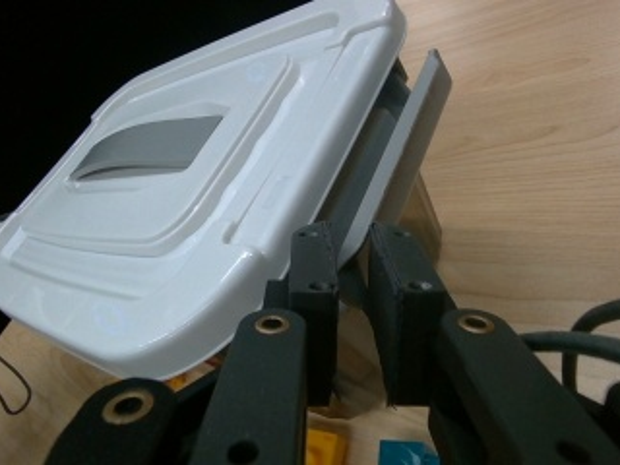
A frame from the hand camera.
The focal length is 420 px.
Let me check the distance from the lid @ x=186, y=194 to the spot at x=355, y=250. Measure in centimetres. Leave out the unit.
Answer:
7.1
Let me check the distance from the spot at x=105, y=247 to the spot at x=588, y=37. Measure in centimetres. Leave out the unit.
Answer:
31.3
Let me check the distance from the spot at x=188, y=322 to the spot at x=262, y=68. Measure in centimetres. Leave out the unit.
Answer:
13.3
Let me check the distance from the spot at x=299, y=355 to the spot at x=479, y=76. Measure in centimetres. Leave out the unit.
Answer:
30.6
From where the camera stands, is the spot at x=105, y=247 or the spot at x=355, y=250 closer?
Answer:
spot at x=355, y=250
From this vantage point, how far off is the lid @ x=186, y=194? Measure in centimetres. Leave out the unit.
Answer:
14.9
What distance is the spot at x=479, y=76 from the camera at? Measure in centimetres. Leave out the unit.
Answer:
30.9
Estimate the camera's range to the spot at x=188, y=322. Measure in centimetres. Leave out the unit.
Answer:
9.3
